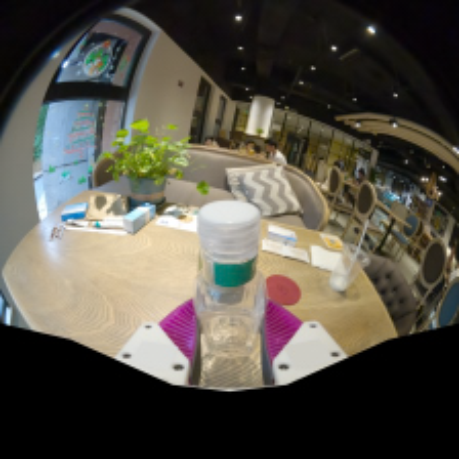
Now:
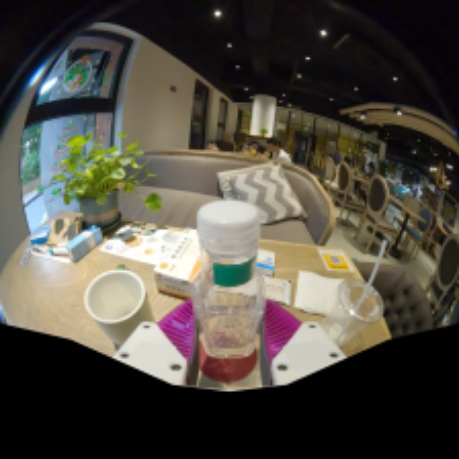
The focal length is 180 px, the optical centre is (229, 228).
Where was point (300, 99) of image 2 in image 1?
[297, 103]
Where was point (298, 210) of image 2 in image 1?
[296, 206]
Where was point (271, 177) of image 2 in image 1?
[275, 176]
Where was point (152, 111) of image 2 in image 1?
[161, 104]
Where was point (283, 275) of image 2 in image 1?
[301, 247]
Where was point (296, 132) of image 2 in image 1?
[289, 133]
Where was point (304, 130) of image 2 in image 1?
[298, 132]
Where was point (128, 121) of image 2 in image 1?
[139, 112]
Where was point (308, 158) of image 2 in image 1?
[299, 159]
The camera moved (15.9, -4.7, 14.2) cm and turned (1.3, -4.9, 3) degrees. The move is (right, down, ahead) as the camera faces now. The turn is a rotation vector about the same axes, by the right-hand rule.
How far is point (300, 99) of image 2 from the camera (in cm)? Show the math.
Same point in image 1: (297, 103)
Lens distortion: too large to triangulate
Estimated depth ≈ 408.3 cm
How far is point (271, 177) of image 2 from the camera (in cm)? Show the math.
Same point in image 1: (275, 176)
Lens distortion: small
Without the rotation = (275, 176) rotated by (-1.3, 4.9, -3) degrees = (289, 176)
Parallax in x = 289 - 271 = 18 px
Pixels from centre = 289 - 229 = 60 px
Depth = (focal length * move right - pixels from centre * move ahead) / parallax = (180 * 15.9 - 60 * 14.2) / 18 = (2862 - 852) / 18 = 2010 / 18 = 111.7 cm
